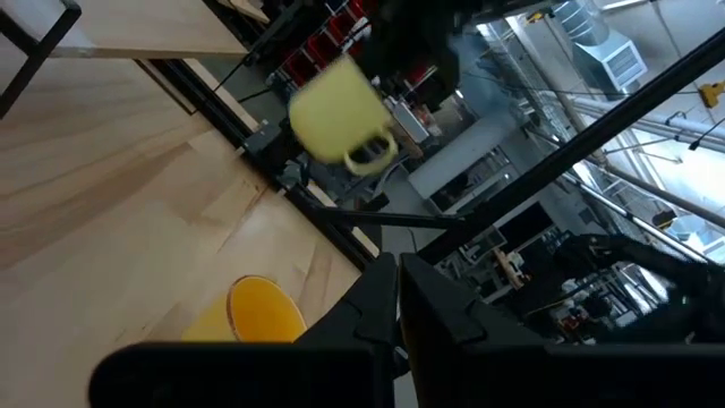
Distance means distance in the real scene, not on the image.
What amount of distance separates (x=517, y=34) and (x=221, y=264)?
4.487m

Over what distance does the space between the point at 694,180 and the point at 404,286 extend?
14.238 feet

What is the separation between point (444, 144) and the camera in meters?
4.597

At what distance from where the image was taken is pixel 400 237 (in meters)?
4.210

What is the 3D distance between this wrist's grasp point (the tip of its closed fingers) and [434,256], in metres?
0.670

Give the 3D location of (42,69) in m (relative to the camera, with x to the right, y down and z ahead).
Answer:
(-0.367, -0.157, 0.413)

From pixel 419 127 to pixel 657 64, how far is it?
2.126m

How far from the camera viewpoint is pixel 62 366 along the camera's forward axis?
0.834ft

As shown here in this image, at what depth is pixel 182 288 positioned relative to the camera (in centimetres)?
38.1

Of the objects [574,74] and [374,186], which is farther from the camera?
[574,74]

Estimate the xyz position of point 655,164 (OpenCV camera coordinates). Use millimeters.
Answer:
(2899, -428, 3623)

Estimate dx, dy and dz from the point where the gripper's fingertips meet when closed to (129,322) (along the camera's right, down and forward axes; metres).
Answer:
(-0.212, 0.079, 0.202)

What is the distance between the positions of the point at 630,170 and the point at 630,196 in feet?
1.183

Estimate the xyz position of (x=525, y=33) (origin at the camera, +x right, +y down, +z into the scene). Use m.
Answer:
(1.720, -1.872, 3.908)

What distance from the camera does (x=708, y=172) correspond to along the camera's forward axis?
10.056ft

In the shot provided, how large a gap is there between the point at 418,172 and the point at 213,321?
14.809 ft

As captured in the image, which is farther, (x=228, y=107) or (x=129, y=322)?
(x=228, y=107)

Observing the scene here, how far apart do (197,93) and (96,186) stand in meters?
0.338

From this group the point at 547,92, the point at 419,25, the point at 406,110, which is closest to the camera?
the point at 419,25

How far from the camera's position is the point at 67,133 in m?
0.386

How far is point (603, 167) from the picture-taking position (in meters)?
4.296

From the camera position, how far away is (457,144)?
4562 mm

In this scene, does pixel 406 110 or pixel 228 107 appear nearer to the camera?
pixel 228 107

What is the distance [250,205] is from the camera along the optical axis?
0.594m

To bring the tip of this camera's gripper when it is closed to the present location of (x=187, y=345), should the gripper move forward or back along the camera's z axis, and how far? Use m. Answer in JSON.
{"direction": "back", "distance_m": 0.075}

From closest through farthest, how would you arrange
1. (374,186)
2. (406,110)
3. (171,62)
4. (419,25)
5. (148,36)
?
1. (148,36)
2. (419,25)
3. (171,62)
4. (406,110)
5. (374,186)

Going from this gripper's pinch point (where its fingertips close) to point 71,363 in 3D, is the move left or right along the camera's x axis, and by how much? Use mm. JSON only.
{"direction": "left", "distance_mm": 219}
